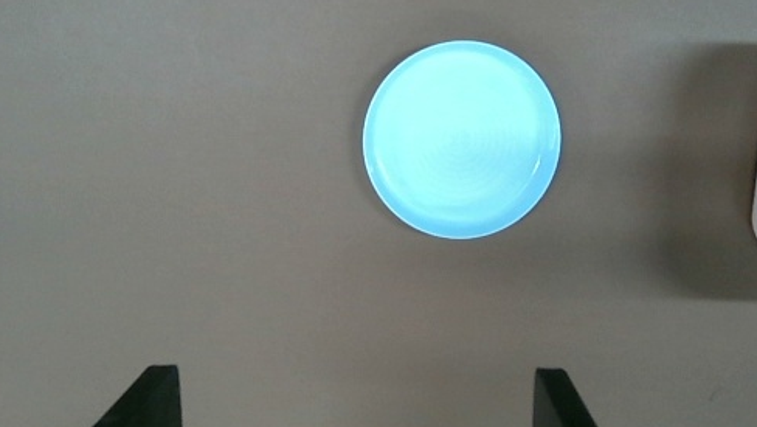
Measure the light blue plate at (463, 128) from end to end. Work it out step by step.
Actual size ≈ 18.5 cm
Endpoints: (391, 210), (530, 70)
Apparent size = √((530 − 391)² + (210 − 70)²) = 197 px
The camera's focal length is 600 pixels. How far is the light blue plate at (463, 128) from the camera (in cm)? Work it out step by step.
Depth = focal length × actual size / apparent size = 600 × 18.5 / 197 = 56.3 cm
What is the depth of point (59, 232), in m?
0.581
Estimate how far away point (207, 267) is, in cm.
59.1
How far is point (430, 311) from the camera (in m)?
0.606
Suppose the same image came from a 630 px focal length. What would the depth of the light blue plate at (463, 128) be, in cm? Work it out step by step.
Depth = focal length × actual size / apparent size = 630 × 18.5 / 197 = 59.2 cm
